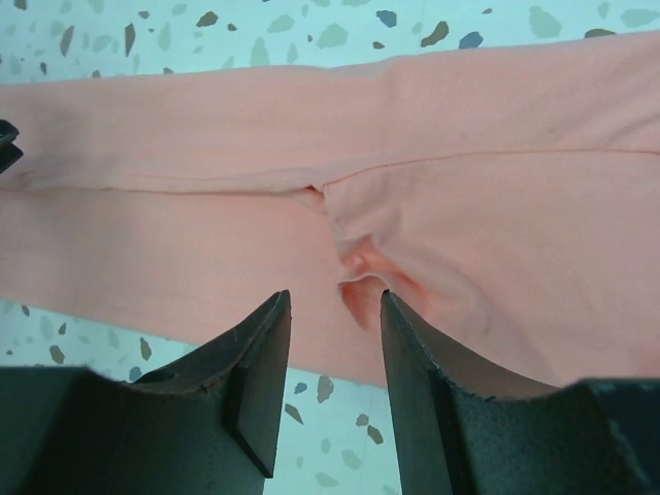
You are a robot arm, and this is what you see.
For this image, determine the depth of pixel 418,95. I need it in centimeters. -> 25.7 cm
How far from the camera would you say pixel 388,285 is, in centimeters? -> 26.9 cm
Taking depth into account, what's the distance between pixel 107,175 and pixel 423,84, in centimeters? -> 27.3 cm
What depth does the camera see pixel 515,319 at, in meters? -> 0.244 m
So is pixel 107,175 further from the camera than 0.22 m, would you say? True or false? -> True
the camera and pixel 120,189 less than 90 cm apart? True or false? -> True
